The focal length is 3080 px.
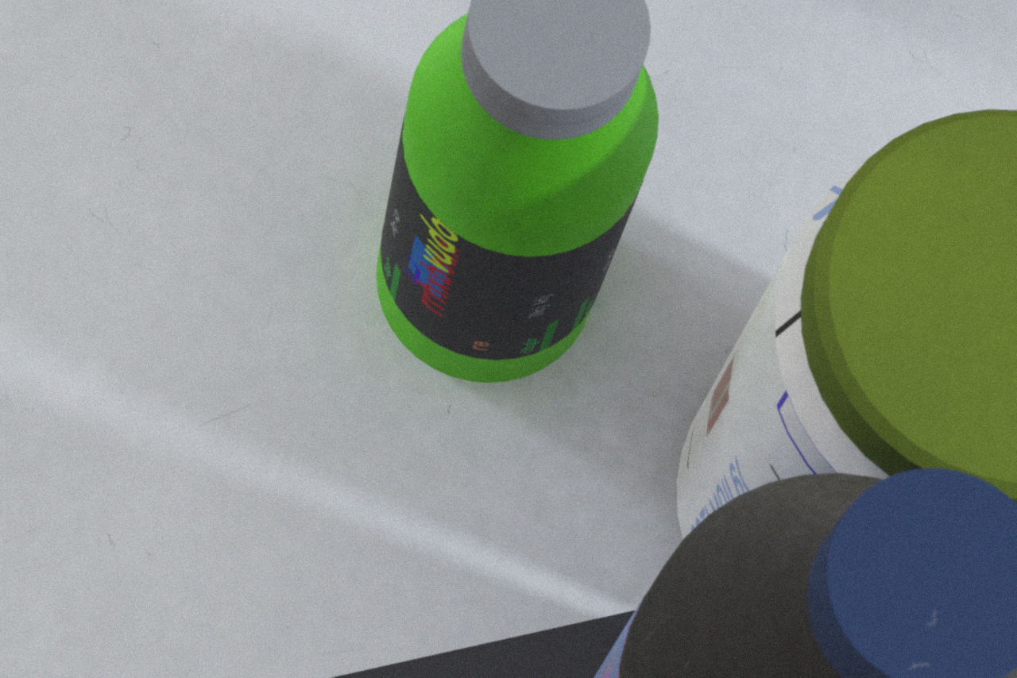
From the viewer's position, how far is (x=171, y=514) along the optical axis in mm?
596

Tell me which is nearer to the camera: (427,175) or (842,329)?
(842,329)

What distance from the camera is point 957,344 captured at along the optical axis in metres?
0.485

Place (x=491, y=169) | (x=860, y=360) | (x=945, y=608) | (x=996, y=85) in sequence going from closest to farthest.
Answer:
(x=945, y=608)
(x=860, y=360)
(x=491, y=169)
(x=996, y=85)

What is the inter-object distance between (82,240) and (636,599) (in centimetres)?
13.1

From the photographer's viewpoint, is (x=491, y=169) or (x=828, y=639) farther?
(x=491, y=169)

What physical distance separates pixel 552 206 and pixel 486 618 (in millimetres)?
106

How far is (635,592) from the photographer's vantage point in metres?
0.601

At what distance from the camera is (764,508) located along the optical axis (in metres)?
0.453

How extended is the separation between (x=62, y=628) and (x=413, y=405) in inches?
3.21

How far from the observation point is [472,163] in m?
0.521

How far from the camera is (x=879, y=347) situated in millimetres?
483

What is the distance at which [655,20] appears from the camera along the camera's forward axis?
2.101 ft

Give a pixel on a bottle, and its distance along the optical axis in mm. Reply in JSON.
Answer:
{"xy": [515, 181], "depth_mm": 520}

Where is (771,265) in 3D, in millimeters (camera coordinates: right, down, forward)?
(54, -15, 626)

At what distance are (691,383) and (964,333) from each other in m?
0.135

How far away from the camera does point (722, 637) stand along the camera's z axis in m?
0.437

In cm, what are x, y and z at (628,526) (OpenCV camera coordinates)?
(2.4, 3.7, 60.5)
